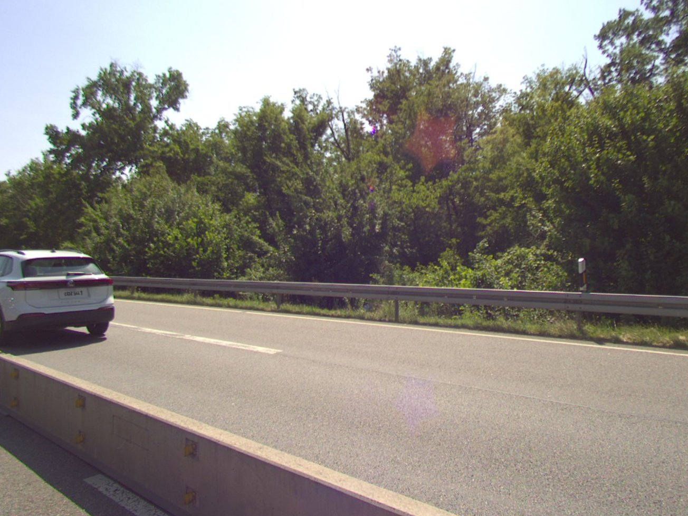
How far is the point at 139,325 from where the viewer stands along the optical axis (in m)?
7.92

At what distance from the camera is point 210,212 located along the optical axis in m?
24.4

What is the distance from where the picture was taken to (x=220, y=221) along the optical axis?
2910 centimetres

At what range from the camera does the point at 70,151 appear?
144 feet

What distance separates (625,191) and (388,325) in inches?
259

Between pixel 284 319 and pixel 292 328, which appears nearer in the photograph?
pixel 292 328

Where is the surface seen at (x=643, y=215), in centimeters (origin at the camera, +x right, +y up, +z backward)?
(644, 89, -1106)

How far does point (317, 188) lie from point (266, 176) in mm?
15666

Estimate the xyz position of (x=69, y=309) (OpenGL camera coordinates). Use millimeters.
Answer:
(-3744, -682, -7359)

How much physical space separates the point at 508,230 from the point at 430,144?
10.6m

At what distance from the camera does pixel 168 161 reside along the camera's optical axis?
1328 inches

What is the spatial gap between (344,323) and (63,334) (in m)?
5.78

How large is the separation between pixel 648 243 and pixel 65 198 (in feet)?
153

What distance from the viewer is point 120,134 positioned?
46650mm

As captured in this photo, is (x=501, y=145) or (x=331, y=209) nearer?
(x=331, y=209)

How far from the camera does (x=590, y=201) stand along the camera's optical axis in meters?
11.8

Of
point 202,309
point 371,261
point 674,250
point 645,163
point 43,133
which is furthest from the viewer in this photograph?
point 43,133

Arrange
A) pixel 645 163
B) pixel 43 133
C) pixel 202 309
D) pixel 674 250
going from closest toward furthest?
1. pixel 674 250
2. pixel 645 163
3. pixel 202 309
4. pixel 43 133

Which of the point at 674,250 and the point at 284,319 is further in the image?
the point at 284,319

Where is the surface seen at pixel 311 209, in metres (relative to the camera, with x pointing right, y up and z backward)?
(-1.08, 1.58, -17.64)

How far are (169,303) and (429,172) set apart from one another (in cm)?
2204

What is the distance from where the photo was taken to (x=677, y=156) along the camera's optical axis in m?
11.2

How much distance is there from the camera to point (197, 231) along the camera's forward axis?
24.2m
